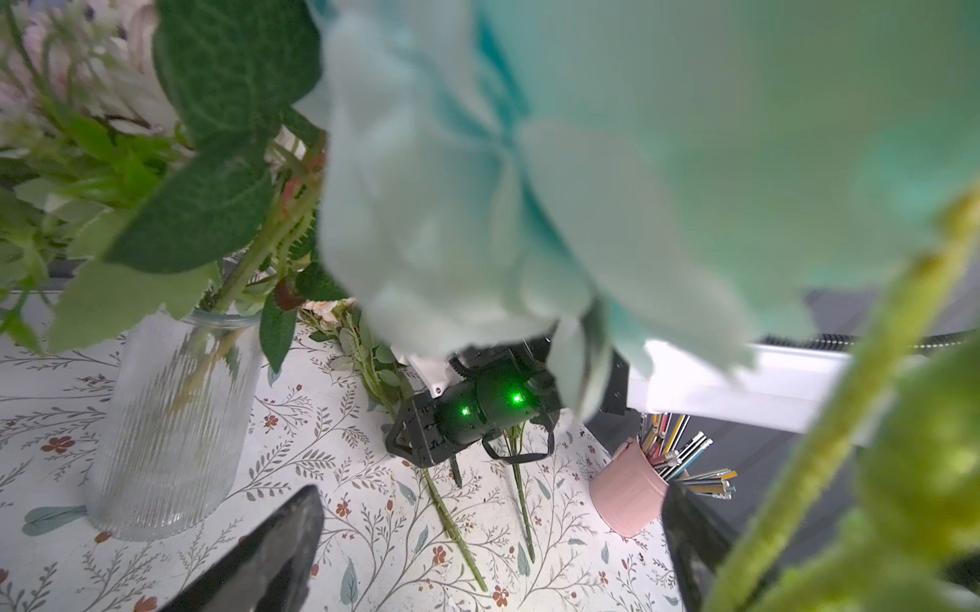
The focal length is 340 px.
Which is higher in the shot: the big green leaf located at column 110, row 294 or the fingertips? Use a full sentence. The big green leaf located at column 110, row 294 is higher in the shot.
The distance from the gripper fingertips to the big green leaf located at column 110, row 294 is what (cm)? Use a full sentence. The gap between the jaw tips and the big green leaf located at column 110, row 294 is about 12.9cm.
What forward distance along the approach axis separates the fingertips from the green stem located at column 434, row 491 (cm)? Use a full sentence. Projected onto the approach axis, the distance from the fingertips to the green stem located at column 434, row 491 comes to 20.4cm.
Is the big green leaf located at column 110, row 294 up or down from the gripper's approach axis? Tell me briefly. It's up in the gripper's frame.
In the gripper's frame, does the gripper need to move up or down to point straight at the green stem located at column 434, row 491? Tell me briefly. The gripper should go down.
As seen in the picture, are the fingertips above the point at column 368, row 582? Yes.
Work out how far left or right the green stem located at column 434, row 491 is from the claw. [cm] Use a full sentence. The side-to-side move that centers the gripper on the green stem located at column 434, row 491 is 6.2cm to the left.
